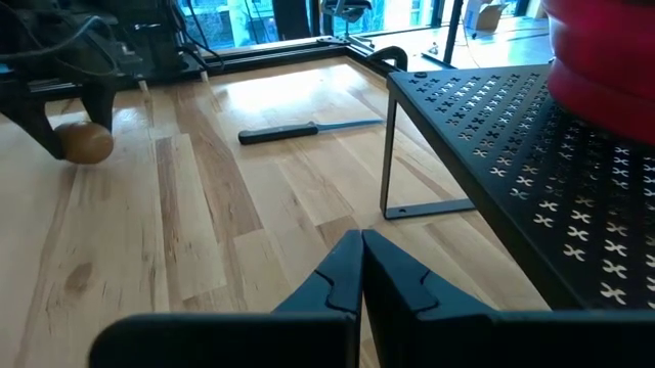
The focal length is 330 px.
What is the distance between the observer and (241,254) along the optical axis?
0.29 meters

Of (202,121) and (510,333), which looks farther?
(202,121)

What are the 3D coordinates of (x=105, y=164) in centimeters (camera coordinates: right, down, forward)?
(-28.1, -2.6, 40.5)

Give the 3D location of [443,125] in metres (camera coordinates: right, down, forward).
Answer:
(0.062, -0.034, 0.187)

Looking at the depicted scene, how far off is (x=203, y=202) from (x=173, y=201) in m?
0.03

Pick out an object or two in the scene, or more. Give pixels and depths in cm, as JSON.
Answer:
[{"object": "knife", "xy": [308, 130], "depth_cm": 45.5}, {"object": "brown fruit", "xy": [85, 144], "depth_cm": 37.4}]

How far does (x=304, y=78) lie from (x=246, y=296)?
0.48 metres

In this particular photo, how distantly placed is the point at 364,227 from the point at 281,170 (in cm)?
13.1

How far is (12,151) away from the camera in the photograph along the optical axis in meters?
0.43

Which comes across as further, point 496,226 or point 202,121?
point 202,121

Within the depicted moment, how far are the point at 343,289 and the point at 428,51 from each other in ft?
12.60

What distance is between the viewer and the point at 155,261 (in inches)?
11.18

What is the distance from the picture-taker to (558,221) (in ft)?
0.41

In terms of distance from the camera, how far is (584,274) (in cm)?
10.5

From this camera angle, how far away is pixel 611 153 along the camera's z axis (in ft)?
0.53

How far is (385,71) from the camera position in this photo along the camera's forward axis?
63.5 cm

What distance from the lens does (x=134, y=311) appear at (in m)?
0.25

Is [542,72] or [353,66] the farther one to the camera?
[353,66]
